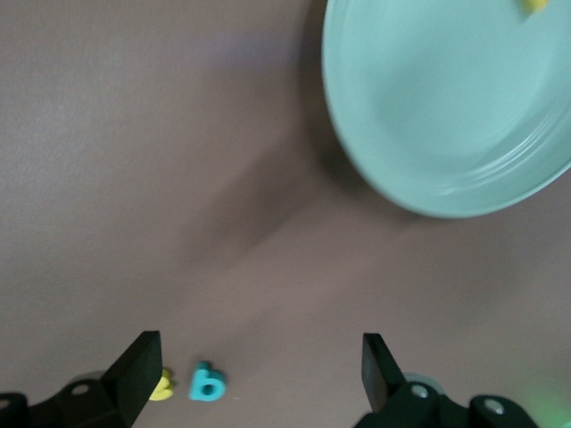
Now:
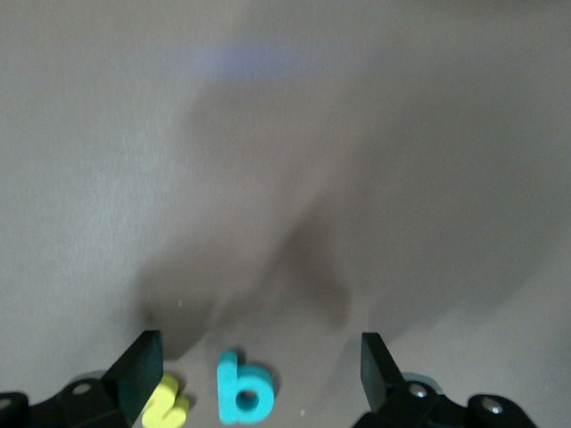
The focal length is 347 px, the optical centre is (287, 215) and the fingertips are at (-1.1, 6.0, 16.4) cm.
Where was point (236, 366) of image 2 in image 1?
[207, 372]
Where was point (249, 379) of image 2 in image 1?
[213, 379]
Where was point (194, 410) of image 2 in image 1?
[176, 390]
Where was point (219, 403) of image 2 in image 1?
[191, 388]
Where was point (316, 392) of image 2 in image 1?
[248, 388]
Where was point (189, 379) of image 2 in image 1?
[177, 372]
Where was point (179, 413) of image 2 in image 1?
[168, 391]
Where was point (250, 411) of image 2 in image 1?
[209, 395]
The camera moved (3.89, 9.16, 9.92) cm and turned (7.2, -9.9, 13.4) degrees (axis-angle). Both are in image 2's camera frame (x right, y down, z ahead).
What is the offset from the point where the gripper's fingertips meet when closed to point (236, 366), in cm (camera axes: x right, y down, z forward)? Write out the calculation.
Same point in image 1: (207, 372)
Lens distortion: small
Without the rotation = (207, 372) rotated by (-7.2, 9.9, -13.4) degrees = (310, 433)
Parallax in x = 310 − 236 = 74 px
Pixels from centre = 310 − 287 = 23 px
Depth = (focal length × move right − pixels from centre × move ahead) / parallax = (347 × 3.89 − 23 × 9.92) / 74 = (1349.83 − 228.16) / 74 = 1121.67 / 74 = 15.2 cm
Right of the camera = (x − centre x) × depth / focal length = (236 − 287) × 15.2 / 347 = -2.2 cm
Down from the camera = (y − centre y) × depth / focal length = (366 − 215) × 15.2 / 347 = 6.6 cm
From the fingertips = (right, down, depth) − fingertips = (-2.2, 6.6, 15.2) − (-1.1, 6.0, 16.4) = (-1.1, 0.6, -1.2) cm
Is that point where the fingertips would close? yes
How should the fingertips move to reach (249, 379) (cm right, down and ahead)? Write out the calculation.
Same point in image 1: (213, 379)
Lens distortion: small
Without the rotation = (213, 379) rotated by (-7.2, 9.9, -13.4) degrees = (318, 440)
Parallax in x = 318 − 249 = 69 px
Pixels from centre = 318 − 287 = 31 px
Depth = (focal length × move right − pixels from centre × move ahead) / parallax = (347 × 3.89 − 31 × 9.92) / 69 = (1349.83 − 307.52) / 69 = 1042.31 / 69 = 15.1 cm
Right of the camera = (x − centre x) × depth / focal length = (249 − 287) × 15.1 / 347 = -1.7 cm
Down from the camera = (y − centre y) × depth / focal length = (379 − 215) × 15.1 / 347 = 7.1 cm
From the fingertips = (right, down, depth) − fingertips = (-1.7, 7.1, 15.1) − (-1.1, 6.0, 16.4) = (-0.6, 1.1, -1.3) cm
Is that point where the fingertips would close? maybe
